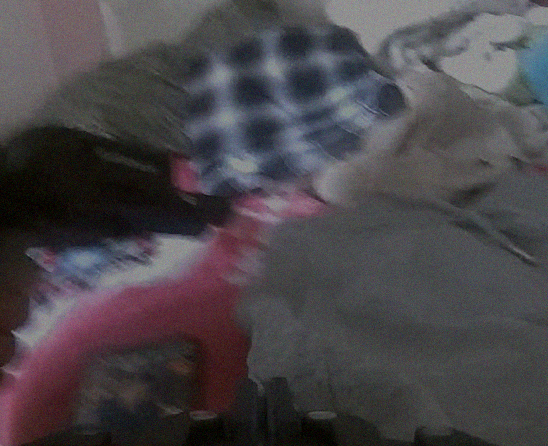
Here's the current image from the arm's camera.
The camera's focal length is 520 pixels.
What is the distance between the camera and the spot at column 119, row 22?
78.2cm
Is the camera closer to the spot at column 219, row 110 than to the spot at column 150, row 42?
Yes
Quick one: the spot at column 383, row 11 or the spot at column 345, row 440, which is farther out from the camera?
The spot at column 383, row 11
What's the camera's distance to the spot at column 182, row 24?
80.2cm
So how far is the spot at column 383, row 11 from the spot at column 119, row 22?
41.4cm
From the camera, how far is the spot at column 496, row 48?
67.0cm
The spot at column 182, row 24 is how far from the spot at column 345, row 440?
81.7cm
